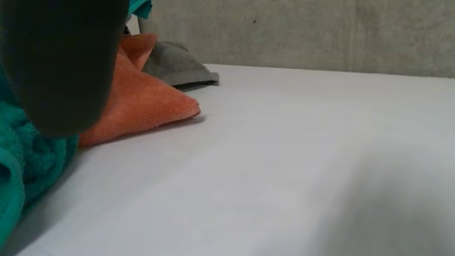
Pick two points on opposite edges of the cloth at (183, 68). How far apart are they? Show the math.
True size: about 12.3 cm
Edge pixels: (151, 52), (212, 83)
Size in the image = sqrt((212 - 151)^2 + (83 - 52)^2) = 68 px
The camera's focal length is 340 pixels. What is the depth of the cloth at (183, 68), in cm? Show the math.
Depth = focal length * true size / size in the image = 340 * 12.3 / 68 = 61.5 cm
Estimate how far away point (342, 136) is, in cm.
36.3
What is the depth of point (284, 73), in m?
0.676
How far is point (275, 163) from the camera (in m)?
0.310
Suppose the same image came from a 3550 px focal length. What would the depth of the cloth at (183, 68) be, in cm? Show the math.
Depth = focal length * true size / size in the image = 3550 * 12.3 / 68 = 642.1 cm
